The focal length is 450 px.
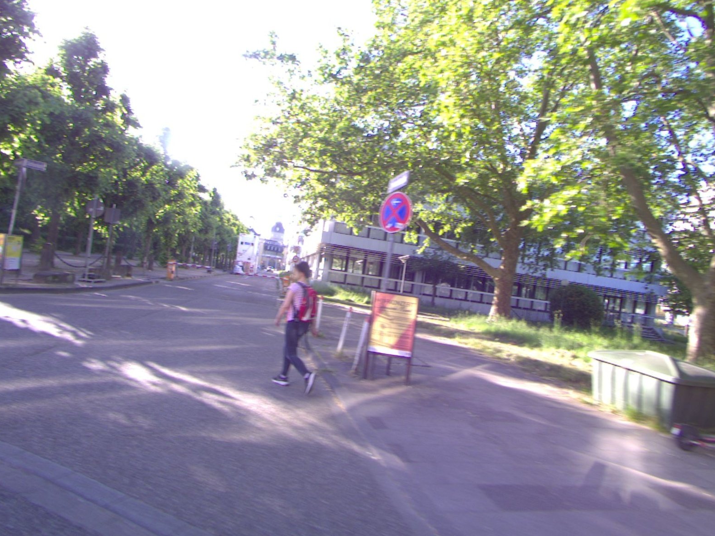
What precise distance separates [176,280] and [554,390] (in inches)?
923

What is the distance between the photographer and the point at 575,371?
358 inches

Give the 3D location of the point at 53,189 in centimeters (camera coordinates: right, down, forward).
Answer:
(-1159, -289, 1771)

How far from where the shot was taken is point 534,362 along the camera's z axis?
10.1m

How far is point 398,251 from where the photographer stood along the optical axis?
115 feet

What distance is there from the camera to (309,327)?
5.75 m

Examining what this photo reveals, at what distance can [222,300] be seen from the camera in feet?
58.9

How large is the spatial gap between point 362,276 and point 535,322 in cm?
1336

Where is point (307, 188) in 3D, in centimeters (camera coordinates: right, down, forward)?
(-250, -387, 2319)

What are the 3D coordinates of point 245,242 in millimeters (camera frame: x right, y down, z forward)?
(-16530, -3486, 67218)

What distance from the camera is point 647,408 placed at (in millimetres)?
5900

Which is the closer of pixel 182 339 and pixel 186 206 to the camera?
pixel 182 339

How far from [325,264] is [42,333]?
90.4 feet

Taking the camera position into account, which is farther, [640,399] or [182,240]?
[182,240]

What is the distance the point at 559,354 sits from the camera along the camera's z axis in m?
11.7

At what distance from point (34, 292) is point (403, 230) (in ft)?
36.8

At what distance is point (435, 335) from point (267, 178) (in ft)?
29.4

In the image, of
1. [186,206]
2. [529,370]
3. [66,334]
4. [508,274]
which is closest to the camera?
[66,334]

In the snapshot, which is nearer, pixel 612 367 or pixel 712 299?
pixel 612 367

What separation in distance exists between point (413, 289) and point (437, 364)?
27.4 meters

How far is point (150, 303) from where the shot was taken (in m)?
13.5

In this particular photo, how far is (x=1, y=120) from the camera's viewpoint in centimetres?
1192

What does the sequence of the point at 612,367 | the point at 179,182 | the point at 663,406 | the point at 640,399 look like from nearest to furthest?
the point at 663,406, the point at 640,399, the point at 612,367, the point at 179,182
